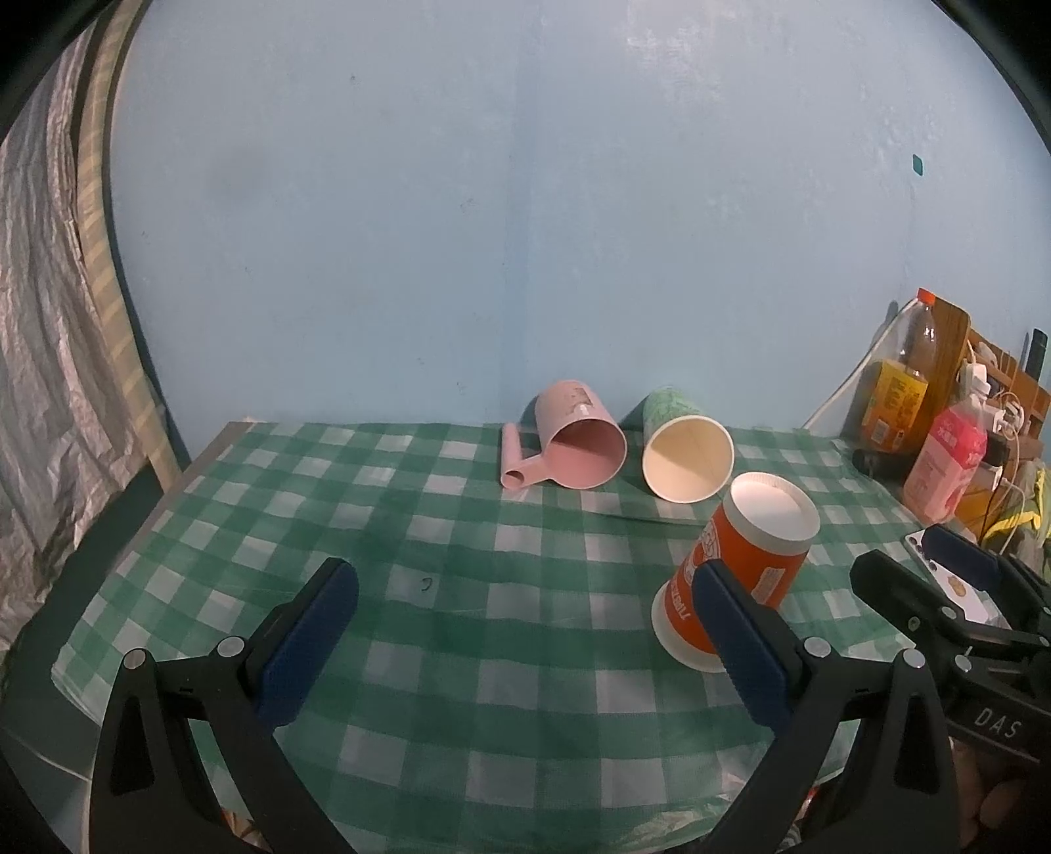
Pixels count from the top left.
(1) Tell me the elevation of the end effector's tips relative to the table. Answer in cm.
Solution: around 12.6 cm
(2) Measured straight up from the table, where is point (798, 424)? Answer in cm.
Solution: around 1.7 cm
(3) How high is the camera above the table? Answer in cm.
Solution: around 22.5 cm
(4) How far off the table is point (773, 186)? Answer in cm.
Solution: around 31.2 cm
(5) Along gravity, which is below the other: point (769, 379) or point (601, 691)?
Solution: point (601, 691)
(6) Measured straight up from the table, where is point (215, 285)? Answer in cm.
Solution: around 17.6 cm
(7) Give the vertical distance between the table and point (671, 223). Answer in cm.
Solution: around 23.7 cm
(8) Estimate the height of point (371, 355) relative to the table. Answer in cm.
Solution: around 7.9 cm
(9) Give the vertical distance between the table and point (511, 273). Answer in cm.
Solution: around 16.7 cm
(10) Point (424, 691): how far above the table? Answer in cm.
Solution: around 0.0 cm
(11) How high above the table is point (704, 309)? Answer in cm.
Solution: around 15.0 cm
